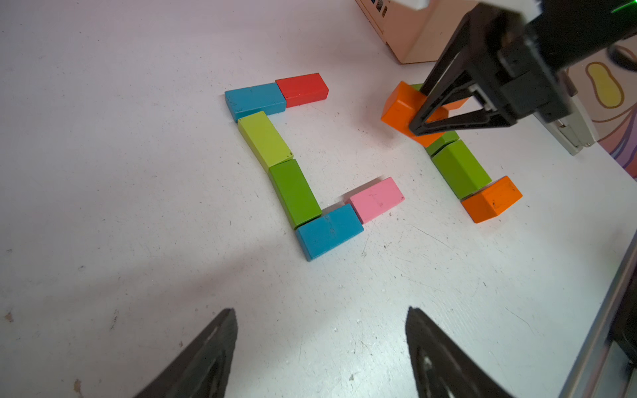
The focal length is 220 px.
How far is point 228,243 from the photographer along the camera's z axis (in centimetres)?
19.3

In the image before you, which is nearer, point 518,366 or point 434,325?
point 434,325

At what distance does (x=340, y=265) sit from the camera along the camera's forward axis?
21.0 cm

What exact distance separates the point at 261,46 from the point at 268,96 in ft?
0.332

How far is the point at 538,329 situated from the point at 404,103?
267 mm

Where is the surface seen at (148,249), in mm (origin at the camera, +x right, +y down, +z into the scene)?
(-135, 40, 176)

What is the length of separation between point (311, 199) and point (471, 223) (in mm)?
205

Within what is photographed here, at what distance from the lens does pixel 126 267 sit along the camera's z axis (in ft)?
0.551

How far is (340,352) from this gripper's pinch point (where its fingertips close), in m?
0.113

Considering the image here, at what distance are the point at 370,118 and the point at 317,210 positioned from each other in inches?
6.22

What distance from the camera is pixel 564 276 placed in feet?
0.909

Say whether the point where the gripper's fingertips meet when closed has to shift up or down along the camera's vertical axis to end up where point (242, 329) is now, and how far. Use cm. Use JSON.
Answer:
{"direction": "down", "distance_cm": 4.6}

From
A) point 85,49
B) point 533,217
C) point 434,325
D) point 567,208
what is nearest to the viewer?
point 434,325

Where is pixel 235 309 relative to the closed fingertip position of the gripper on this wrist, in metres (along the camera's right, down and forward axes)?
(-0.066, 0.033, 0.080)

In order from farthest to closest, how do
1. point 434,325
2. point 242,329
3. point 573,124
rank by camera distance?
point 573,124 > point 242,329 > point 434,325

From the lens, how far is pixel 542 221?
30.6 centimetres

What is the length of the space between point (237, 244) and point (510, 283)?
0.299 m

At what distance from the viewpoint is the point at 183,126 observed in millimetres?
225

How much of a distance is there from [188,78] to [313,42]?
0.184m

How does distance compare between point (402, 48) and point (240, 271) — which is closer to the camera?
point (240, 271)

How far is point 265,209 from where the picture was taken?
0.213 metres

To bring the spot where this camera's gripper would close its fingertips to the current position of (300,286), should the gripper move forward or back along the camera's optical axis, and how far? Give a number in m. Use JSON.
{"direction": "forward", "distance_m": 0.099}

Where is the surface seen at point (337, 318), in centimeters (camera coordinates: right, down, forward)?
(1.5, 9.9, 19.1)

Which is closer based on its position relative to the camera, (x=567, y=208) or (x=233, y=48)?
(x=233, y=48)

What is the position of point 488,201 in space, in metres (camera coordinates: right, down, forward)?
(0.193, 0.007, 0.254)

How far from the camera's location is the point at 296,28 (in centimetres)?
33.6

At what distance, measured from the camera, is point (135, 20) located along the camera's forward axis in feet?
0.864
